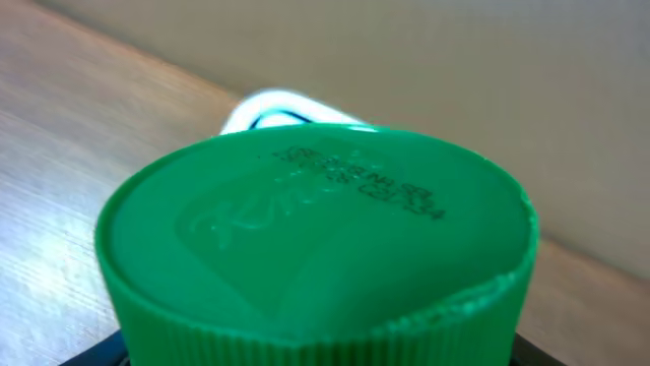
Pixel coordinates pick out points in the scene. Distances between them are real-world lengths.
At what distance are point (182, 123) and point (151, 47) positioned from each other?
8.8 centimetres

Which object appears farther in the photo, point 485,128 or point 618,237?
point 618,237

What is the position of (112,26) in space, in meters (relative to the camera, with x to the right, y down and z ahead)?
(-0.178, -0.131, 0.277)

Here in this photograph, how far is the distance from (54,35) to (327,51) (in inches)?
8.89

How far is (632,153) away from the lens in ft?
0.60

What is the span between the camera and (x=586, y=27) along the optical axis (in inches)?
5.85

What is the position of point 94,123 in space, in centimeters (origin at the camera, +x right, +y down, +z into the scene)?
(-15.9, -4.1, 22.8)

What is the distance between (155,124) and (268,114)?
130mm

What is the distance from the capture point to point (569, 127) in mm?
188

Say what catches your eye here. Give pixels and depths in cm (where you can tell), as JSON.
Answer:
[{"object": "lid", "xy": [289, 105], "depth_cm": 15.3}, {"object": "green-capped container", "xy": [316, 244]}]

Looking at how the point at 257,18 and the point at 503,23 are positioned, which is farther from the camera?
the point at 257,18

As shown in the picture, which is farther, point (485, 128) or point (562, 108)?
point (485, 128)

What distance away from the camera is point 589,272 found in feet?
0.81

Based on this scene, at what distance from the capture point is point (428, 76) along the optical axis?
199 mm

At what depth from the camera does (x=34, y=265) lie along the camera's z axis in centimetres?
17.7

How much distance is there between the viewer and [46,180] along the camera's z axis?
0.662ft

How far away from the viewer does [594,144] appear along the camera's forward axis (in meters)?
0.19

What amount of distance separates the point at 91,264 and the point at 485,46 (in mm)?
245
